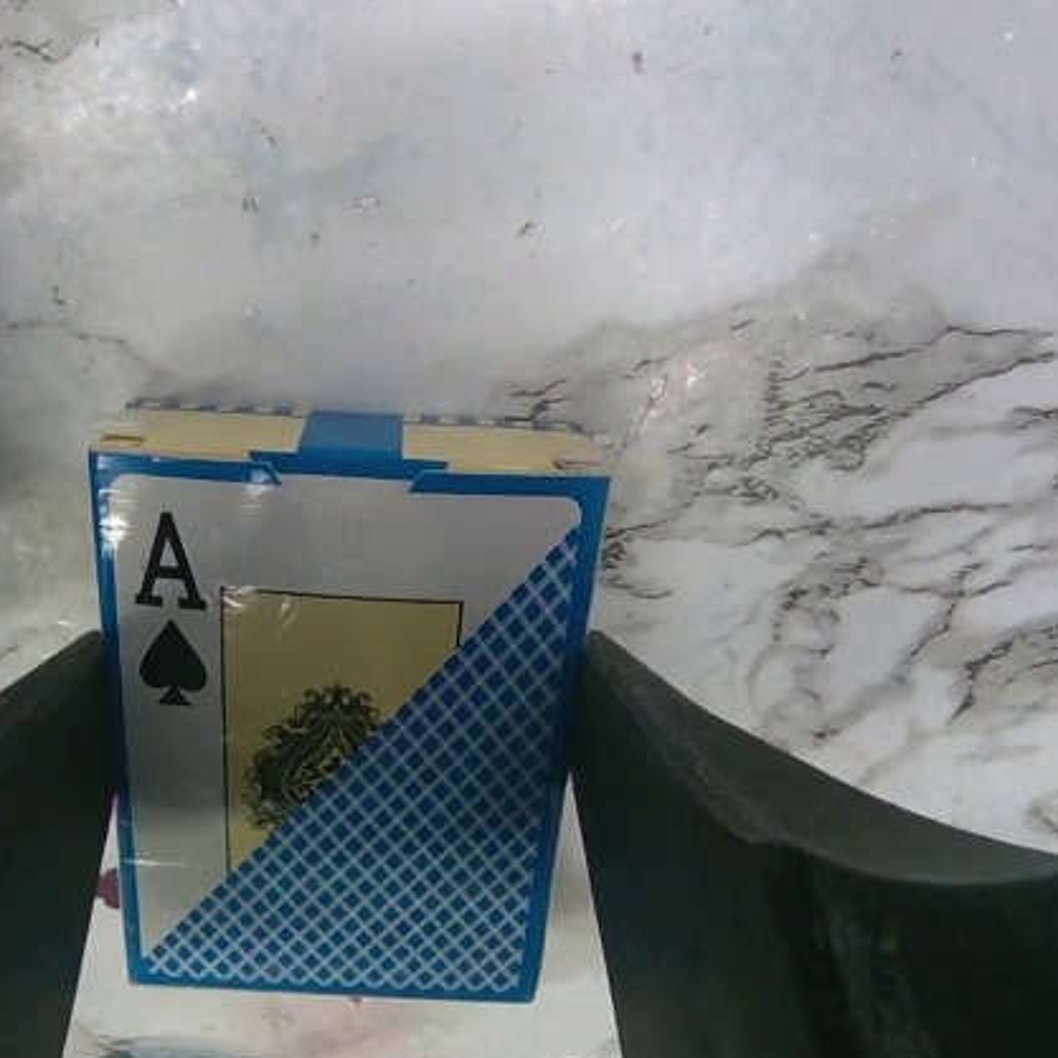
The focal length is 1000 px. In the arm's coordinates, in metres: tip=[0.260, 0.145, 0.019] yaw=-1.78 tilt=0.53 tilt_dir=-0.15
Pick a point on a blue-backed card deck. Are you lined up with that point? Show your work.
Blue-backed card deck: at (346, 597)
Going straight down, the gripper lands at: (351, 660)
Error right in the image: about 0.002 m
Error up in the image: about 0.019 m
Image right, in the arm's axes = (cos(yaw), sin(yaw)) = (cos(-1.78), sin(-1.78)) = (-0.208, -0.978)
Image up, in the arm's axes = (-sin(yaw), cos(yaw)) = (0.978, -0.208)
Move = error right * image right + error up * image up = 0.002 * (-0.208, -0.978) + 0.019 * (0.978, -0.208) = (0.018, -0.006) m
New position = tip + move = (0.260, 0.145) + (0.018, -0.006) = (0.278, 0.139) m
Distance to move = sqrt(0.018^2 + (-0.006)^2) = 0.019 m
Lined up (within 0.02 m)? 0.019 < 0.02, so yes
